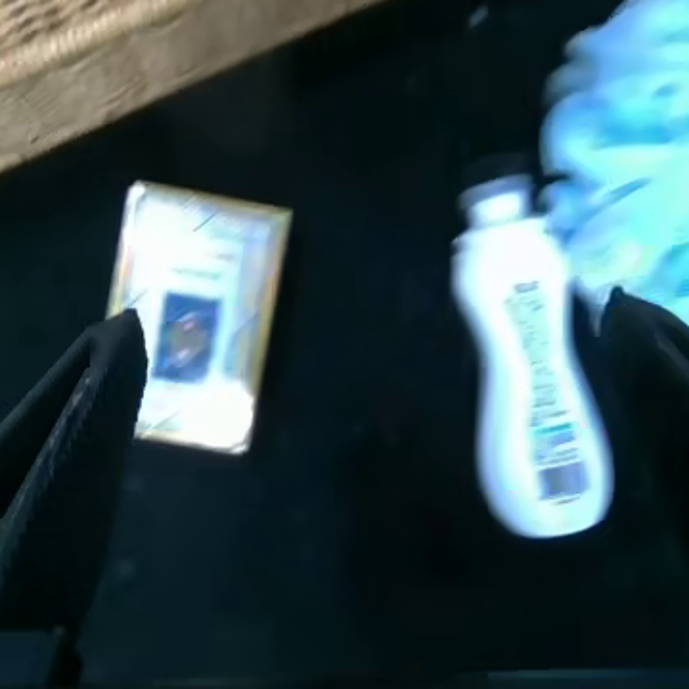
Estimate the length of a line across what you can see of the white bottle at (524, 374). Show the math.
True size ≈ 13.7 cm
Edge pixels: (482, 184), (560, 535)
Size in pixels = sqrt((560 - 482)^2 + (535 - 184)^2) = 360 px
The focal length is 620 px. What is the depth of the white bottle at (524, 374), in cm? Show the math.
Distance from the camera = focal length * true size / size in pixels = 620 * 13.7 / 360 = 23.6 cm
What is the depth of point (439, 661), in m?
0.266
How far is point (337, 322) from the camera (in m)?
0.261
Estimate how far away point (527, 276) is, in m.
0.230
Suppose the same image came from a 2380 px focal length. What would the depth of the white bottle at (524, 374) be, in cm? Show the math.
Distance from the camera = focal length * true size / size in pixels = 2380 * 13.7 / 360 = 90.6 cm
